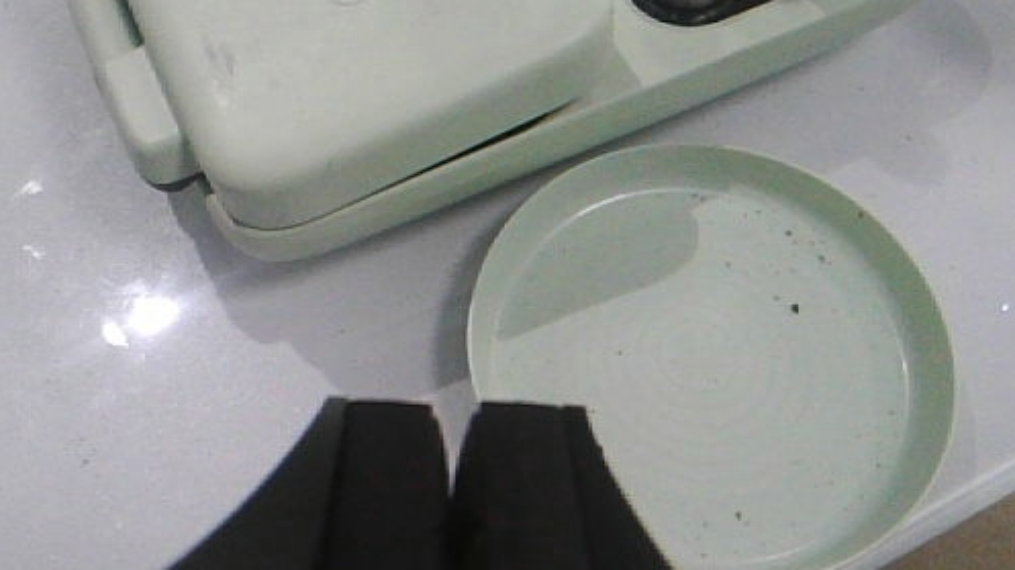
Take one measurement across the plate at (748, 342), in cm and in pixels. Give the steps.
True size: about 18.2 cm
Edges: (544, 189), (907, 512)
Size in the image = sqrt((907 - 544)^2 + (512 - 189)^2) = 486 px
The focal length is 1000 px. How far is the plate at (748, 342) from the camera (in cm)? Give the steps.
Depth = focal length * true size / size in the image = 1000 * 18.2 / 486 = 37.4 cm
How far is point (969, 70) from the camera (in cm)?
47.5
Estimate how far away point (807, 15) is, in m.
0.418
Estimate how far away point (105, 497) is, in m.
0.385
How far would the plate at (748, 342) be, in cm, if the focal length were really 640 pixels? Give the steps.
Depth = focal length * true size / size in the image = 640 * 18.2 / 486 = 24.0 cm
